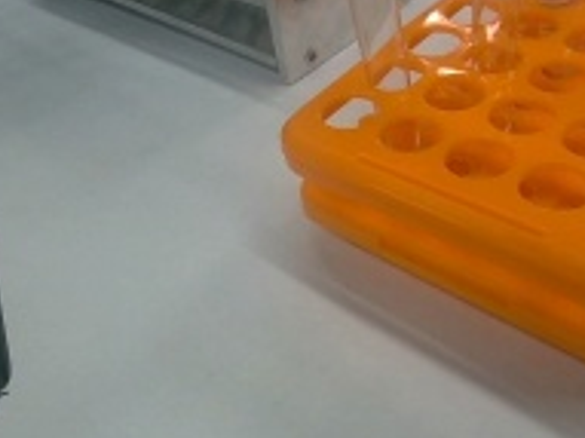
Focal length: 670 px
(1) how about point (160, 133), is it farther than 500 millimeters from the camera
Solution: no
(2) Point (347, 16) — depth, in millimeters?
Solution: I'd say 324 millimeters.
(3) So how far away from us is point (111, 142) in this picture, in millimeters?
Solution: The camera is 307 millimeters from point (111, 142).
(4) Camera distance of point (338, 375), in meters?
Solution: About 0.195 meters.
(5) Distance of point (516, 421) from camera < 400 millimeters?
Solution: yes
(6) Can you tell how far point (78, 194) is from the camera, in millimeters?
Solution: Close to 283 millimeters.
